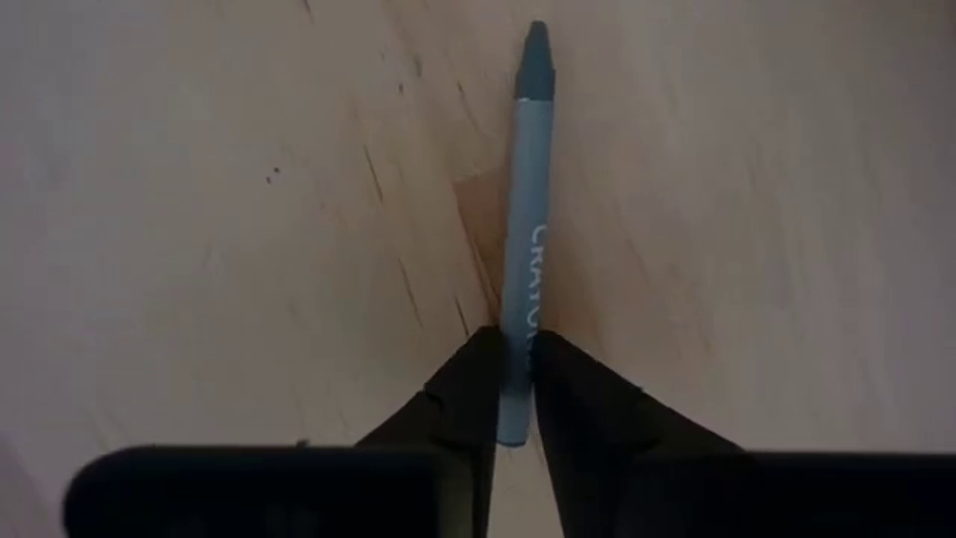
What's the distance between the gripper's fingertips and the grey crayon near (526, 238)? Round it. The fingertips are 3 centimetres from the grey crayon near (526, 238).
